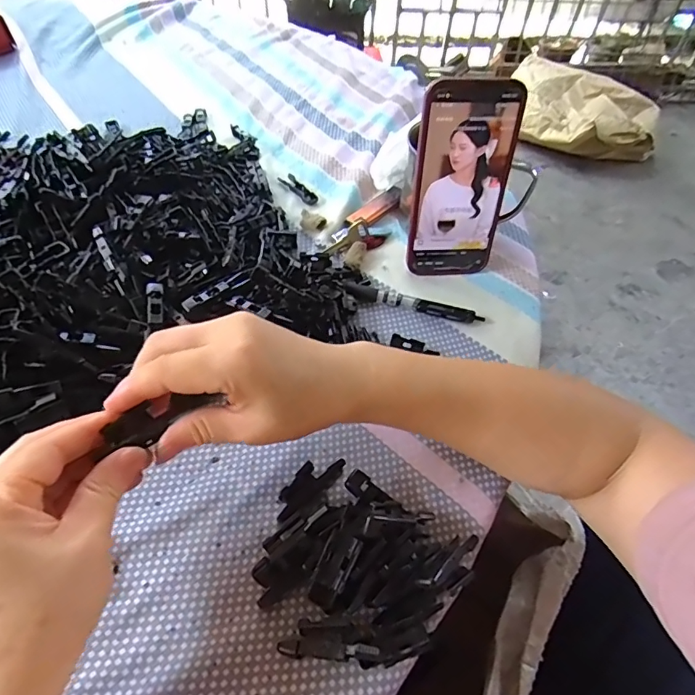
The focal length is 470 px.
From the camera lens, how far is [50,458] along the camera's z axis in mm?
212

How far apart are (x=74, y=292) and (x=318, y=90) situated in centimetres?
46.9

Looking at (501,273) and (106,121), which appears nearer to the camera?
(501,273)

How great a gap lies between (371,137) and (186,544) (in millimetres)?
479

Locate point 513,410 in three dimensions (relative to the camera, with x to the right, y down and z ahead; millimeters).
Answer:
(106, 40, 304)

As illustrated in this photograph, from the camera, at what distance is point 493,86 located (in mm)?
346

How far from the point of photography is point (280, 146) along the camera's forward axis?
0.56 m

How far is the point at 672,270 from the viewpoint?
5.588 ft

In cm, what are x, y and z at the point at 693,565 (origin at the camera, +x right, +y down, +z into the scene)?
(17.6, 11.1, 24.2)

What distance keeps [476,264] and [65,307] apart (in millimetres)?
340

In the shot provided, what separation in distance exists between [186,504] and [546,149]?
2.34m

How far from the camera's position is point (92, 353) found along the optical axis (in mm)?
327

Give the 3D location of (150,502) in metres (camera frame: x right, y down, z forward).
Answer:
(-0.127, 0.100, 0.305)

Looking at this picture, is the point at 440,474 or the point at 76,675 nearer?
the point at 76,675

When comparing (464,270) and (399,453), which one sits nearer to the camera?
(399,453)

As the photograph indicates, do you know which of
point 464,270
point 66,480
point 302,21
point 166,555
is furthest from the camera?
point 302,21

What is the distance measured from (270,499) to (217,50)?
695 mm

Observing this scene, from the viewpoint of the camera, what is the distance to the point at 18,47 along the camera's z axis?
686 mm

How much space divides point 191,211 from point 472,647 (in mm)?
635

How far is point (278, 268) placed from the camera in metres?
0.41

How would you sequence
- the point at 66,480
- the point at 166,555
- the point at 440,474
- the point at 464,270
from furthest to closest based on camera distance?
the point at 464,270 > the point at 440,474 > the point at 166,555 > the point at 66,480

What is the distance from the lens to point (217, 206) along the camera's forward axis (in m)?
0.44

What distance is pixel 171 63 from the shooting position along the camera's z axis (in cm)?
68.5
